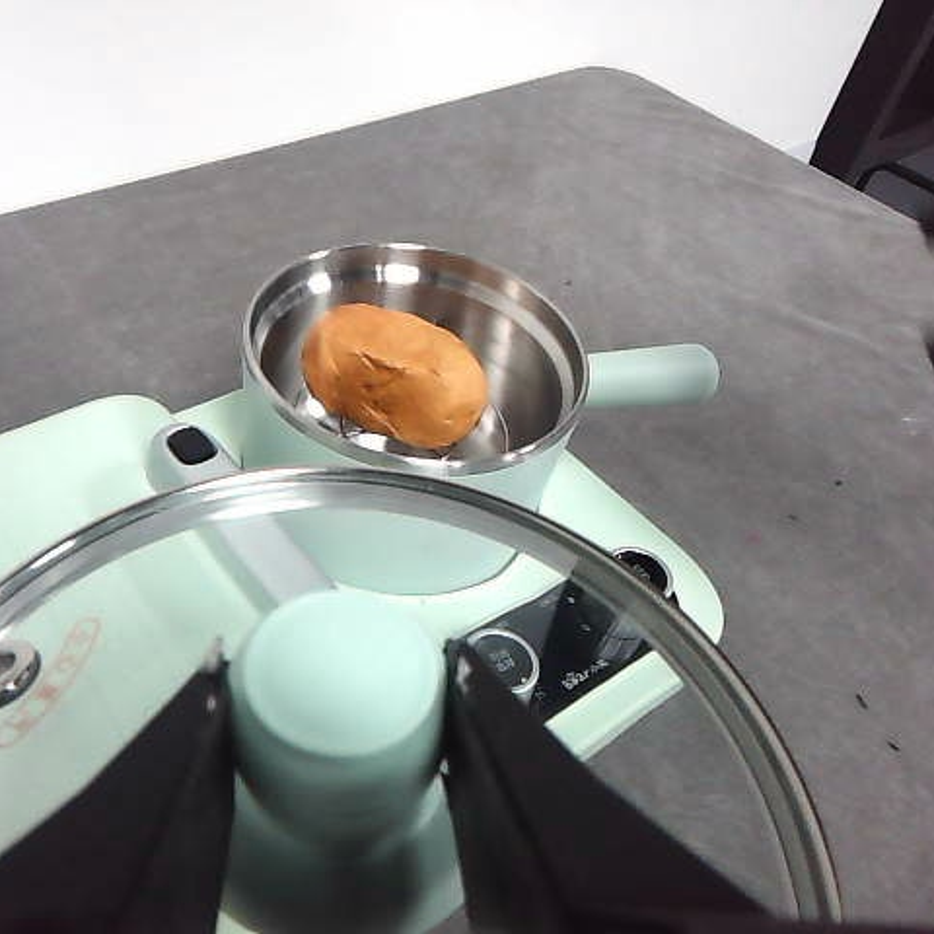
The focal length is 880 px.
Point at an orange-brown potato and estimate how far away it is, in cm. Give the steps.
Location: (394, 372)
Opposite edges: (306, 335), (482, 414)
Size in pixels = √((482 - 306)² + (414 - 335)²) = 193 px
Actual size ≈ 9.0 cm
Depth = focal length × actual size / size in pixels = 880 × 9.0 / 193 = 41.0 cm
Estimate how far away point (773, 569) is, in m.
0.515
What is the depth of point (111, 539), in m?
0.182
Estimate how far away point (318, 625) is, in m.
0.117
